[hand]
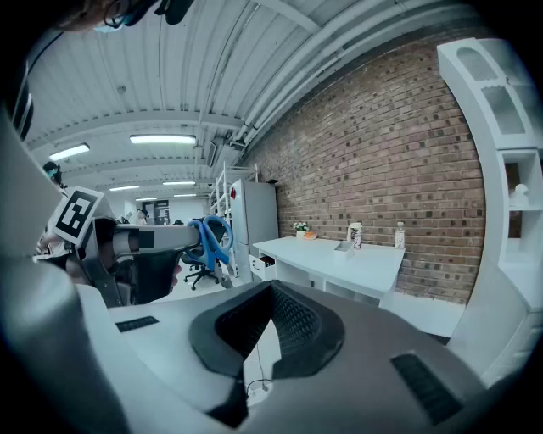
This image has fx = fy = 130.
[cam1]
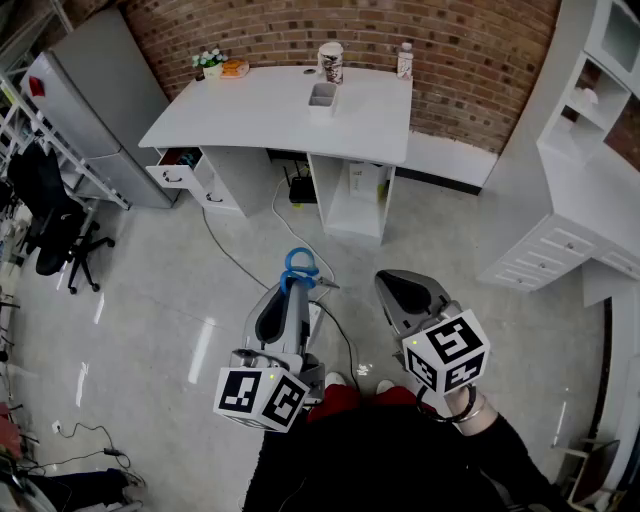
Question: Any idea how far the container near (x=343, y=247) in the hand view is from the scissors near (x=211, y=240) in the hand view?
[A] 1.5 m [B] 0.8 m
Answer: [B] 0.8 m

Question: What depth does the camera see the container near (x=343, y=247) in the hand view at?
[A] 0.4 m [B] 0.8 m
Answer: [B] 0.8 m

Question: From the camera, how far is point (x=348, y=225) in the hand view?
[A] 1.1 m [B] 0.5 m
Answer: [A] 1.1 m

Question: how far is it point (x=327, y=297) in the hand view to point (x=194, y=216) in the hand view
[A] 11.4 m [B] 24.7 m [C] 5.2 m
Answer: [C] 5.2 m

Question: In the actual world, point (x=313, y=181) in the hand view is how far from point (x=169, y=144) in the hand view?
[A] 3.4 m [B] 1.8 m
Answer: [A] 3.4 m

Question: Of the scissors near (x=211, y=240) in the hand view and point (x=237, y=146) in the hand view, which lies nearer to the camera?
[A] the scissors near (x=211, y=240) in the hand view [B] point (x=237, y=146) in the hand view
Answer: [A] the scissors near (x=211, y=240) in the hand view

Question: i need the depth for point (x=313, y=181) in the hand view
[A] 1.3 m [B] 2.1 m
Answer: [A] 1.3 m

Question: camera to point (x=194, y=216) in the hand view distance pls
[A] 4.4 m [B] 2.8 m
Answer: [A] 4.4 m

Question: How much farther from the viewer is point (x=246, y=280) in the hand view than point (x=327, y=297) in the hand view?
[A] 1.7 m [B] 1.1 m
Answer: [A] 1.7 m

